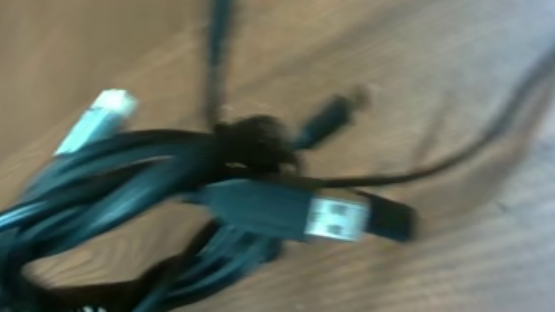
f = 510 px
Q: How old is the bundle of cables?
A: Can't tell from the photo.
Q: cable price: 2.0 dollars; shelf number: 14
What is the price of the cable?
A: The cable's price is 2.0 dollars.
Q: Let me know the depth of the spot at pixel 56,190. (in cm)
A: Close to 13 cm.
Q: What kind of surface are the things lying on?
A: A brown wooden surface.
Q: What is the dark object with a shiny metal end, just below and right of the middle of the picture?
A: It is a USB plug on the end of a cable.
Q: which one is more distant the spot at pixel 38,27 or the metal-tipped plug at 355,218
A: The spot at pixel 38,27 lies farther out.
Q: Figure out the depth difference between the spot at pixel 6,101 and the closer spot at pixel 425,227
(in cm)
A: 39 cm farther.
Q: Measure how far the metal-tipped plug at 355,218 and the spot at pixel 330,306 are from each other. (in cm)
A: About 23 cm apart.
